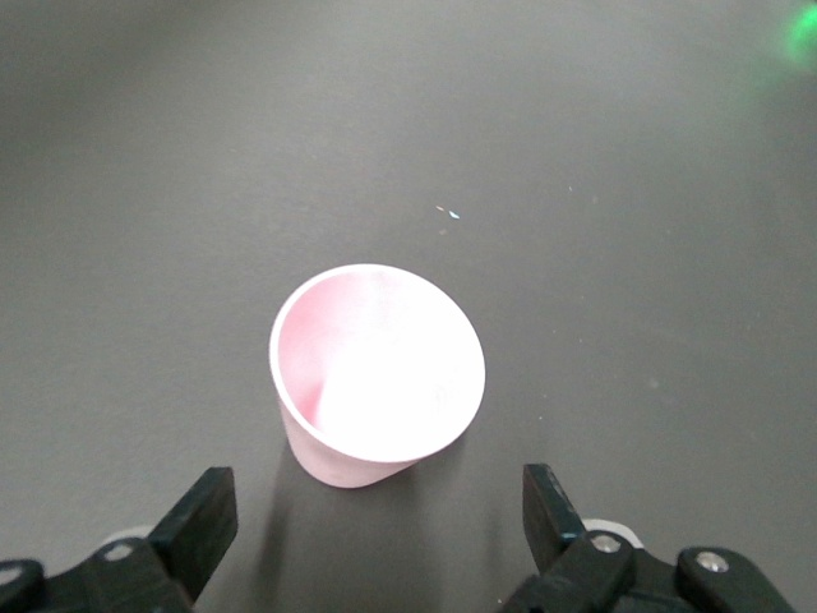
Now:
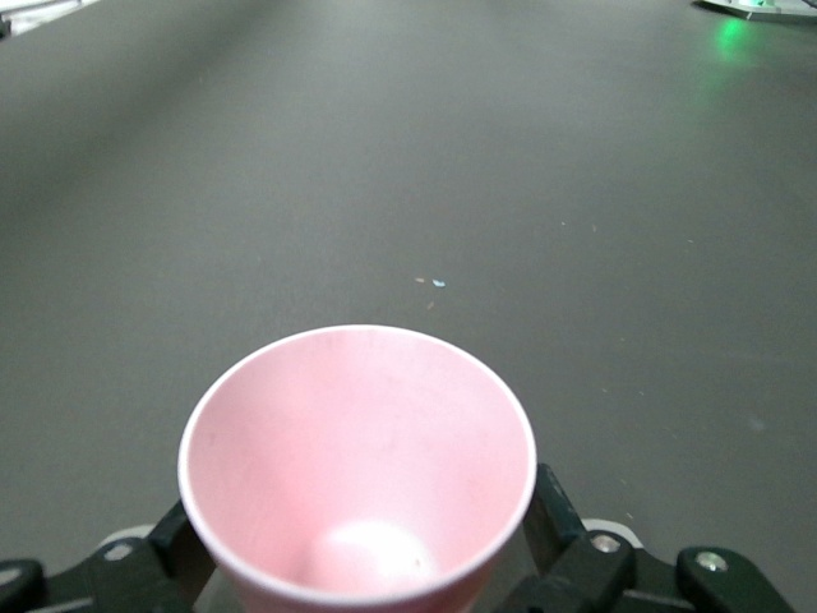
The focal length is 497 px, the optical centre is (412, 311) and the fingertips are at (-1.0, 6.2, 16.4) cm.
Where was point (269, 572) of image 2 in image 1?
[298, 408]
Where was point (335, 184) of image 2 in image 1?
[387, 100]
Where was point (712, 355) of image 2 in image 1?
[644, 325]
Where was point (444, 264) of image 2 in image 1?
[463, 200]
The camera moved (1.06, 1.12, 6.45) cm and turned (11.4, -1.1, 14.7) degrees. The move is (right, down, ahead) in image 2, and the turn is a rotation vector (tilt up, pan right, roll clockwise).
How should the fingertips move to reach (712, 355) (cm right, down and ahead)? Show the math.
In image 1: (644, 325)
Lens distortion: small
Corrected for the turn = (644, 325) rotated by (-11.4, 1.1, -14.7) degrees = (668, 362)
Parallax in x = 668 − 712 = -44 px
Pixels from centre = 668 − 412 = 256 px
Depth = (focal length × move right − pixels from centre × move ahead) ÷ parallax = (497 × 1.06 − 256 × 6.45) ÷ (-44) = (526.82 − 1651.2) ÷ (-44) = -1124.38 ÷ (-44) = 25.6 cm
Right of the camera ≈ 15.7 cm
Down from the camera ≈ 2.3 cm
From the fingertips = (right, down, depth) − fingertips = (15.7, 2.3, 25.6) − (-1.0, 6.2, 16.4) = (16.7, -3.9, 9.2) cm
If I closed now, would that point be between the fingertips? no
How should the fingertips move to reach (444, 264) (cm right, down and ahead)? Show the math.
In image 1: (463, 200)
Lens distortion: small
Corrected for the turn = (463, 200) rotated by (-11.4, 1.1, -14.7) degrees = (454, 289)
Parallax in y = 289 − 264 = 25 px
Pixels from centre = 289 − 311 = -22 px
Depth = (focal length × move down − pixels from centre × move ahead) ÷ parallax = (497 × 1.12 − (-22) × 6.45) ÷ 25 = (556.64 − (-141.9)) ÷ 25 = 698.54 ÷ 25 = 27.9 cm
Right of the camera = (x − centre x) × depth ÷ focal length = (444 − 412) × 27.9 ÷ 497 = 1.8 cm
Down from the camera = (y − centre y) × depth ÷ focal length = (264 − 311) × 27.9 ÷ 497 = -2.6 cm
From the fingertips = (right, down, depth) − fingertips = (1.8, -2.6, 27.9) − (-1.0, 6.2, 16.4) = (2.8, -8.8, 11.5) cm
If I closed now, would that point be between the fingertips? no
